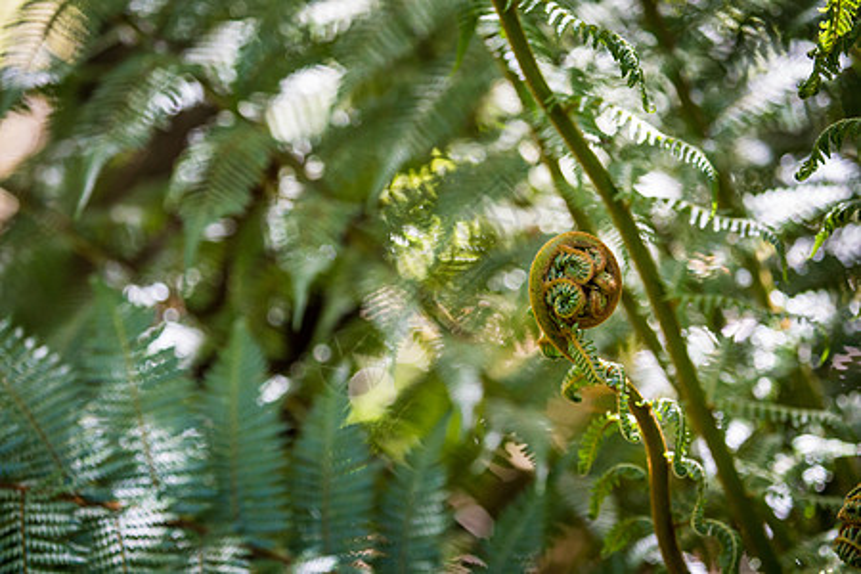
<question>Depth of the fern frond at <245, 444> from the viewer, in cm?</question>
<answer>73.8</answer>
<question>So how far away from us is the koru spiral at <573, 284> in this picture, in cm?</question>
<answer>51.2</answer>
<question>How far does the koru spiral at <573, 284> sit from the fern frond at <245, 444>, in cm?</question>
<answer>29.9</answer>
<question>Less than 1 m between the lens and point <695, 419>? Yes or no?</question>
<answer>Yes.</answer>
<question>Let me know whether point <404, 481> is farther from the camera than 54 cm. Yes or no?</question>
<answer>Yes.</answer>
